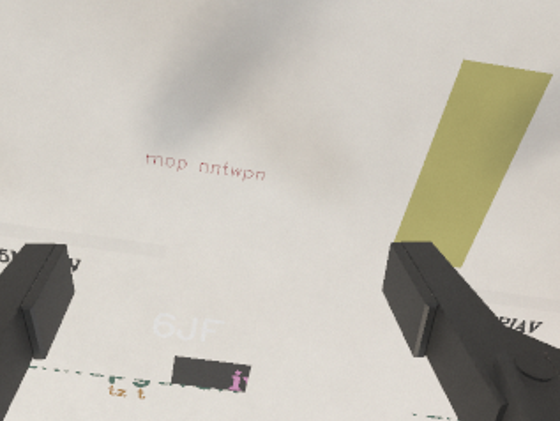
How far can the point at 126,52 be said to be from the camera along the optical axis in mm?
86

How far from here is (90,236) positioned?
107mm

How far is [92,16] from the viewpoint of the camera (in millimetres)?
82

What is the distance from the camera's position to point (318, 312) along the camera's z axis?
124 millimetres

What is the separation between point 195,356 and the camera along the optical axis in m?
0.129

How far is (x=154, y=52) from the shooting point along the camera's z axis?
87 millimetres

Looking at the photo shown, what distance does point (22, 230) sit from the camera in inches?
4.13

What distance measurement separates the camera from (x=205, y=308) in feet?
0.397

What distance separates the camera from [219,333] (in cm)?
12.6
